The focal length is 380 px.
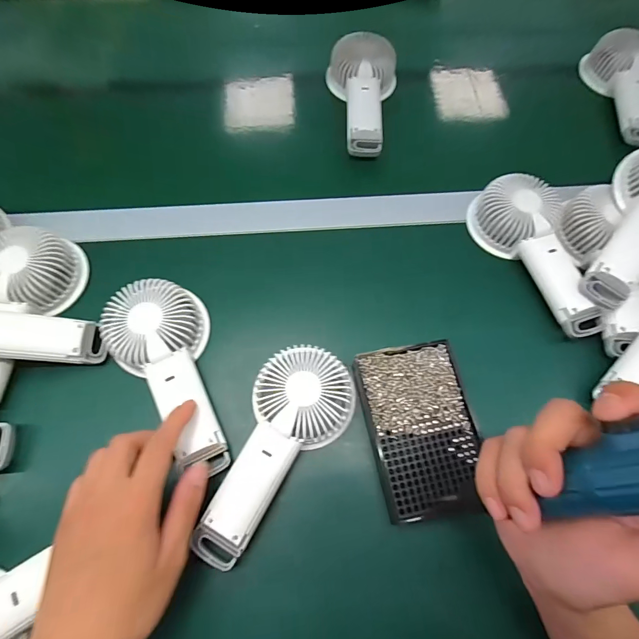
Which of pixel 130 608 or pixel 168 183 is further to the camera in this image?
pixel 168 183

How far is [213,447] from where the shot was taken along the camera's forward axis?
30.9cm

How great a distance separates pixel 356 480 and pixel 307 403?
83mm

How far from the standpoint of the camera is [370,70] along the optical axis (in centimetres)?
46.3

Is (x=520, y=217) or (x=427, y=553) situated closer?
(x=427, y=553)

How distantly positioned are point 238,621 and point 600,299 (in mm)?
404

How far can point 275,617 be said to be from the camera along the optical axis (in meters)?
0.29

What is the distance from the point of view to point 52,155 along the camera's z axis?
1.05m

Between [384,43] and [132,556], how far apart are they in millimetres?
564

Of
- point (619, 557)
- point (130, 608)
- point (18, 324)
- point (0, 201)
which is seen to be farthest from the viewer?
point (0, 201)

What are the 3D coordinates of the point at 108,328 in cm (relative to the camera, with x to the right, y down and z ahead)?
(-18.3, 0.8, 33.2)

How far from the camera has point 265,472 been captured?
0.30m

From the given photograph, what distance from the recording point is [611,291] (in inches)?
13.67

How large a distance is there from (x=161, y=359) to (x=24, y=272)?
152mm

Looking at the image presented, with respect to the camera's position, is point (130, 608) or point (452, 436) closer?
point (130, 608)

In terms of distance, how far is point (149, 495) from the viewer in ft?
0.84

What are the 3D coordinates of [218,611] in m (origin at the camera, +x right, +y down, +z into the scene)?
(-0.075, 0.217, 0.285)

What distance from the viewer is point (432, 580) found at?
0.29 m

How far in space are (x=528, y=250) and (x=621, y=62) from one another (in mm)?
316

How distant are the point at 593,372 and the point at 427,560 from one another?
9.15 inches

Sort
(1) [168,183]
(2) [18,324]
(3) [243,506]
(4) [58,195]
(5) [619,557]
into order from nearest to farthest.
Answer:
1. (5) [619,557]
2. (3) [243,506]
3. (2) [18,324]
4. (4) [58,195]
5. (1) [168,183]

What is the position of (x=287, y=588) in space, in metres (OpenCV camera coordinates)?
(-0.025, 0.211, 0.299)

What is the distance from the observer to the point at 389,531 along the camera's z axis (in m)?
0.31
